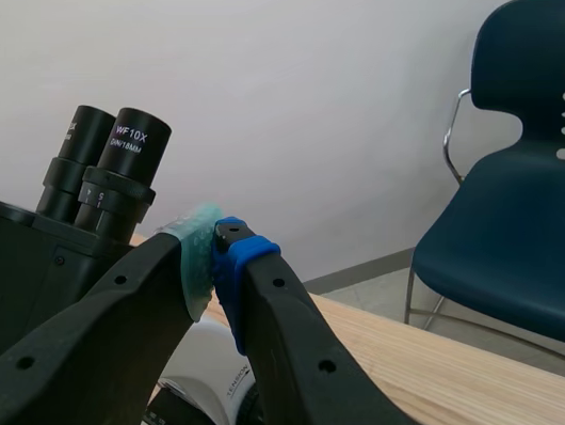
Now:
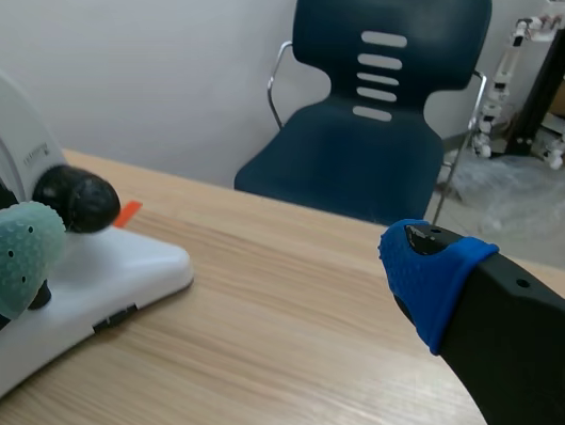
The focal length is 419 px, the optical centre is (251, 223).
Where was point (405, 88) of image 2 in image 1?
out of view
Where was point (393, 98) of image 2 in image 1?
out of view
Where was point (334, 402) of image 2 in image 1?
out of view
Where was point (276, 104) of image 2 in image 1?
[453, 159]
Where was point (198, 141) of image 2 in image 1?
[364, 200]
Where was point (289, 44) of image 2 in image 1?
[467, 92]
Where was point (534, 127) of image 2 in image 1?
out of view
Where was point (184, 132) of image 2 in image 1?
[349, 194]
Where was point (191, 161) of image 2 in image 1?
[356, 221]
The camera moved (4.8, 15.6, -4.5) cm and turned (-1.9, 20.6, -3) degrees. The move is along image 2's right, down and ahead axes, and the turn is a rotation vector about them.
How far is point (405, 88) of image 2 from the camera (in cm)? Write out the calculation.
Same point in image 1: out of view, so can't triangulate
Depth: about 109.8 cm
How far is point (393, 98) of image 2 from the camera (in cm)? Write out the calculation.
Same point in image 1: out of view, so can't triangulate
Depth: about 114.4 cm
